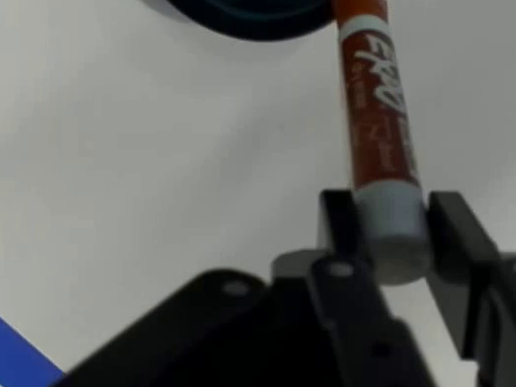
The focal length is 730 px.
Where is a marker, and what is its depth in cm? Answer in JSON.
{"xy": [382, 150], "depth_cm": 16.9}
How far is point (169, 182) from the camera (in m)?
0.355
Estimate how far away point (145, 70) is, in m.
0.339
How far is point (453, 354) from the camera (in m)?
0.434
